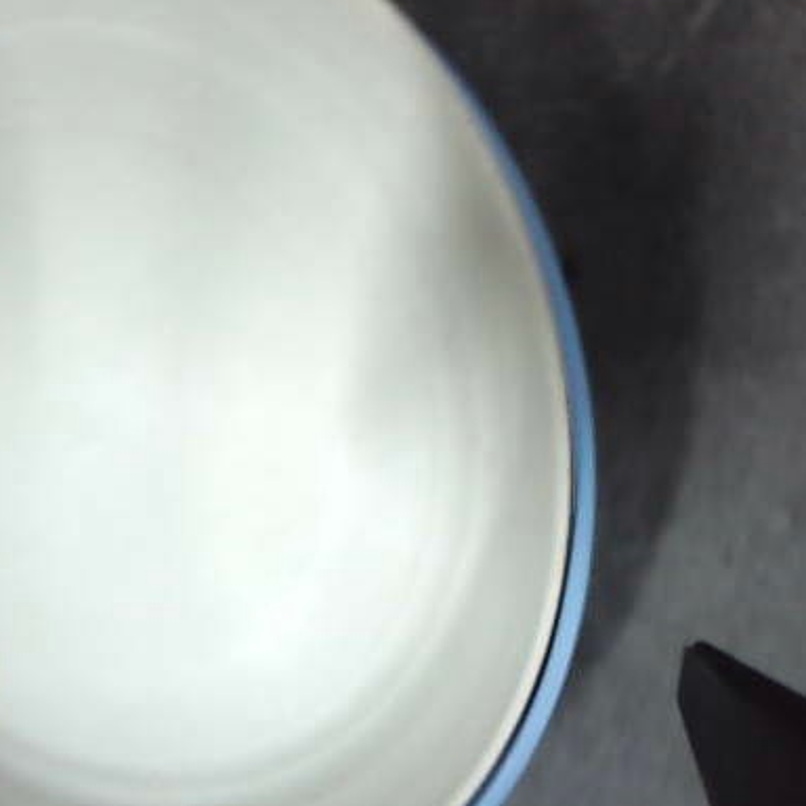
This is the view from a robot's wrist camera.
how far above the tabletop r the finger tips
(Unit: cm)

6.6

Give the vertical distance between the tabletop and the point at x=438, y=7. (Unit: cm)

0.0

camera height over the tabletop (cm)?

17.1

